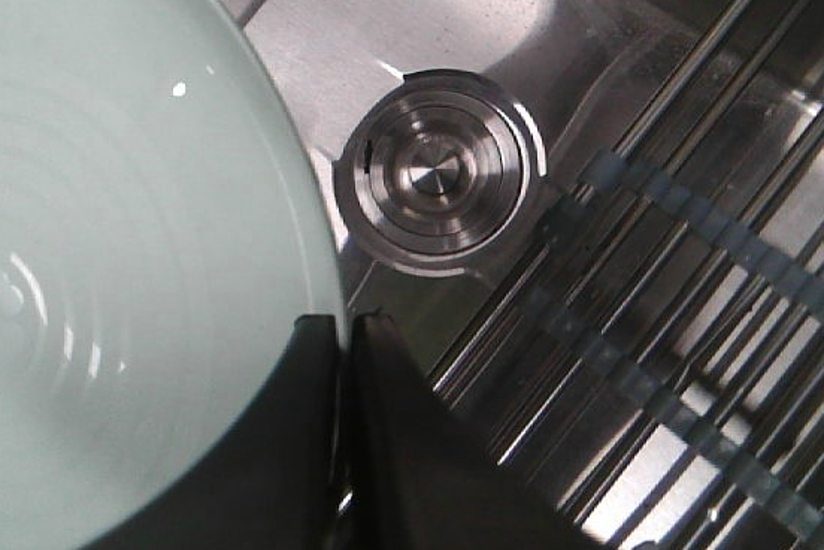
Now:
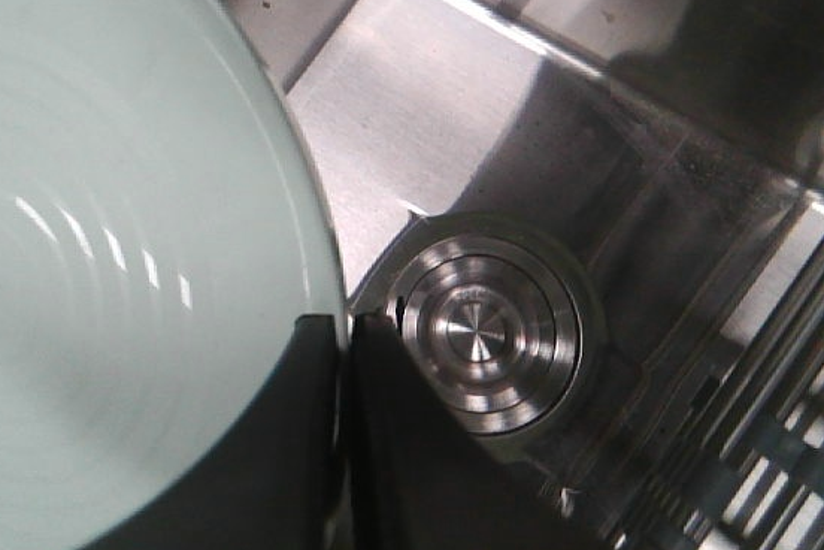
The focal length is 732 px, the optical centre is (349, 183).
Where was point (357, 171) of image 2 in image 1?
[338, 33]
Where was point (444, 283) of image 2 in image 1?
[408, 129]
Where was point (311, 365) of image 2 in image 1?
on the gripper
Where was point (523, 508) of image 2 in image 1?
on the gripper
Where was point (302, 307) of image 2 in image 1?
moved
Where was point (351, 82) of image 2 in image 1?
out of view
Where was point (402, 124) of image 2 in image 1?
out of view
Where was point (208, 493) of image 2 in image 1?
on the gripper
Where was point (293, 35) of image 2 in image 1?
out of view
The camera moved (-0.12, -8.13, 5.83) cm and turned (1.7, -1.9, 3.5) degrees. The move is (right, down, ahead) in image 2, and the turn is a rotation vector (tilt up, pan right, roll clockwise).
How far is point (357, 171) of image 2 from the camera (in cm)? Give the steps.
Same point in image 1: (338, 33)
Lens distortion: small
With the camera's turn undone = (338, 33) rotated by (-1.7, 1.9, -3.5) degrees = (354, 56)
Parallax in y = 56 − 171 = -115 px
Pixels from centre = 56 − 183 = -127 px
Depth = (focal length × move down − pixels from centre × move ahead) / parallax = (732 × (-8.13) − (-127) × 5.83) / (-115) = (-5951.16 − (-740.41)) / (-115) = -5210.75 / (-115) = 45.3 cm
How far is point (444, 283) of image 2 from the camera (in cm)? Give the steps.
Same point in image 1: (408, 129)
Lens distortion: small
With the camera's turn undone = (408, 129) rotated by (-1.7, 1.9, -3.5) degrees = (430, 146)
Parallax in y = 146 − 283 = -137 px
Pixels from centre = 146 − 183 = -37 px
Depth = (focal length × move down − pixels from centre × move ahead) / parallax = (732 × (-8.13) − (-37) × 5.83) / (-137) = (-5951.16 − (-215.71)) / (-137) = -5735.45 / (-137) = 41.9 cm
